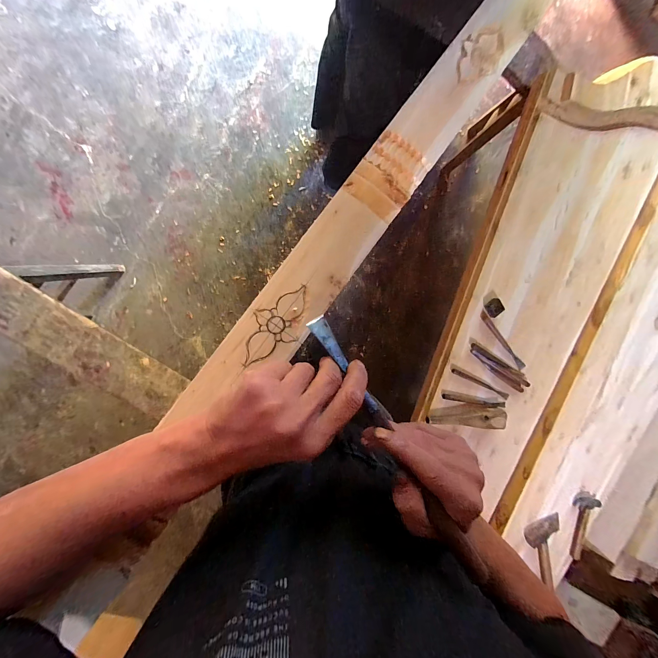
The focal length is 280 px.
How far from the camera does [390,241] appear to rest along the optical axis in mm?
1466

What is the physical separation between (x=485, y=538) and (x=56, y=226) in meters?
1.746

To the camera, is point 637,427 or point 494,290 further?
point 637,427

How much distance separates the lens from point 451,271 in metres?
1.532

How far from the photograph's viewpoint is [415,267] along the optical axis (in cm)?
150.6

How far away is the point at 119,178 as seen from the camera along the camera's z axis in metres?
1.230

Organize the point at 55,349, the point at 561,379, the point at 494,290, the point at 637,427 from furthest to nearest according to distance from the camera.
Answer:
the point at 637,427 > the point at 561,379 > the point at 494,290 > the point at 55,349

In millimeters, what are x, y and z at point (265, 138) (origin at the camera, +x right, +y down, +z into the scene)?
(-298, -899, 1323)

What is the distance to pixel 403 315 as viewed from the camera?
149.8 cm

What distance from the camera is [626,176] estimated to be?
100.6cm

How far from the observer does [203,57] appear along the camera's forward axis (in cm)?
126.6

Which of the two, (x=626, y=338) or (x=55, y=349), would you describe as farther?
(x=626, y=338)

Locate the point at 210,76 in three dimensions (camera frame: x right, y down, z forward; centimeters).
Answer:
(-53.8, -115.0, 127.6)

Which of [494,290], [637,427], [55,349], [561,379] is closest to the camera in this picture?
[55,349]

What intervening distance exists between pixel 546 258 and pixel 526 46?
73.4cm

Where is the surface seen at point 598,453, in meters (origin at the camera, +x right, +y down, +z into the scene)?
(1.104, 0.510, 1.148)

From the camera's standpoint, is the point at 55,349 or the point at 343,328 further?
the point at 343,328

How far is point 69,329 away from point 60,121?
1.061 metres

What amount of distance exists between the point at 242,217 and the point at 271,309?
120.0cm

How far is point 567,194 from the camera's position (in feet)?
3.130

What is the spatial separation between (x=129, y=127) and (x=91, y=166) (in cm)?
23.9

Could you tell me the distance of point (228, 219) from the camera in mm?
1304

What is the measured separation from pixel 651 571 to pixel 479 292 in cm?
188.4
